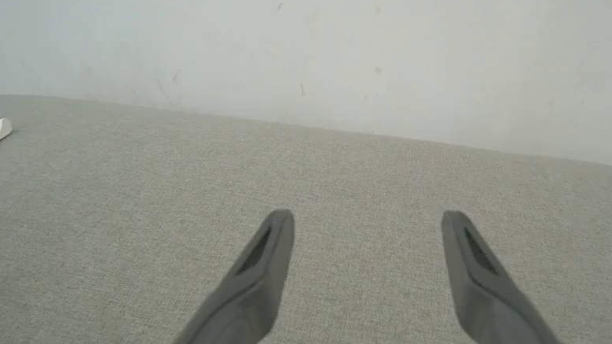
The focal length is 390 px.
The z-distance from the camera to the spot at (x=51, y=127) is 52cm.
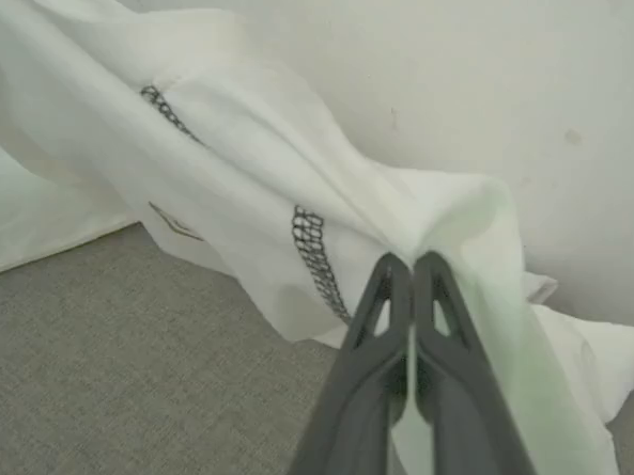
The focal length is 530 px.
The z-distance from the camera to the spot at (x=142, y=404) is 26cm.
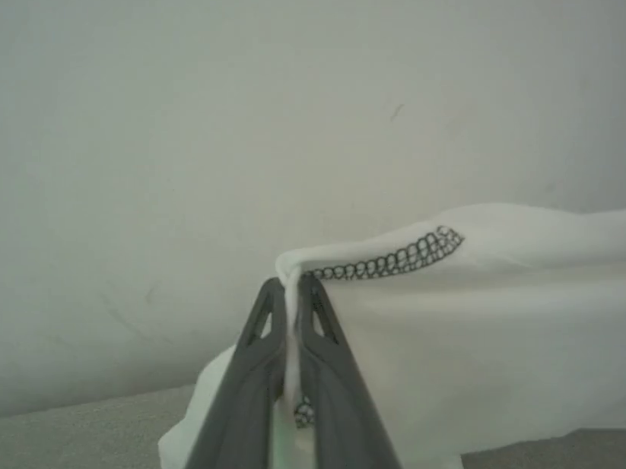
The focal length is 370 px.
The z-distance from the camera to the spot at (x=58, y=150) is 23cm.
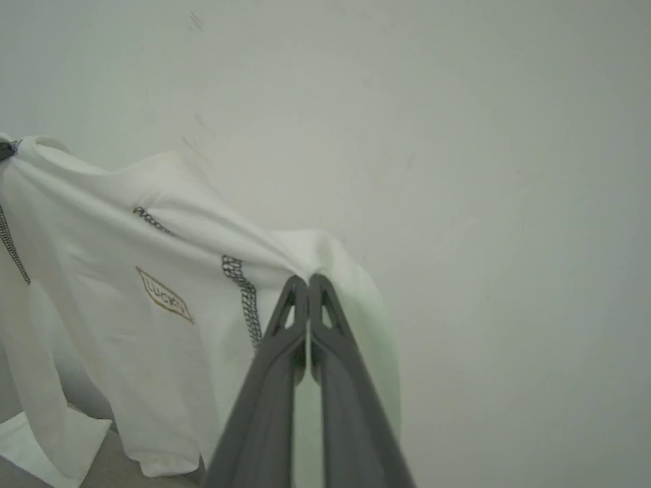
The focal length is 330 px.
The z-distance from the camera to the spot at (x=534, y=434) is 27cm.
